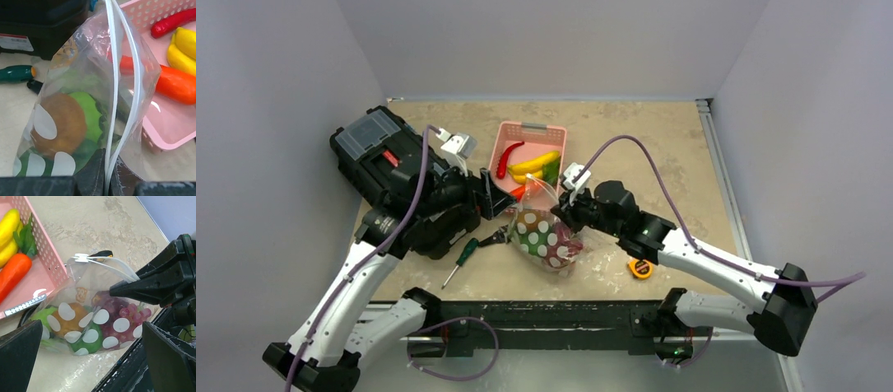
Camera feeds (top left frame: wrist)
Operator: Where along the depth axis is pixel (63, 105), counting from the camera?
a. 82 mm
b. 167 mm
Robot: b. 167 mm
Operator: camera to pixel (33, 19) distance pls
a. 99 mm
b. 512 mm
c. 172 mm
d. 296 mm
Robot: d. 296 mm
Operator: Is pixel (5, 88) nearer the camera than pixel (106, 182) is?
a. Yes
b. No
Robot: b. No
Operator: depth of pixel (59, 17)
a. 602 mm
b. 295 mm
Robot: b. 295 mm
Operator: How much distance separates the camera from pixel (184, 92)?
a. 698 mm
b. 332 mm
c. 158 mm
Robot: b. 332 mm
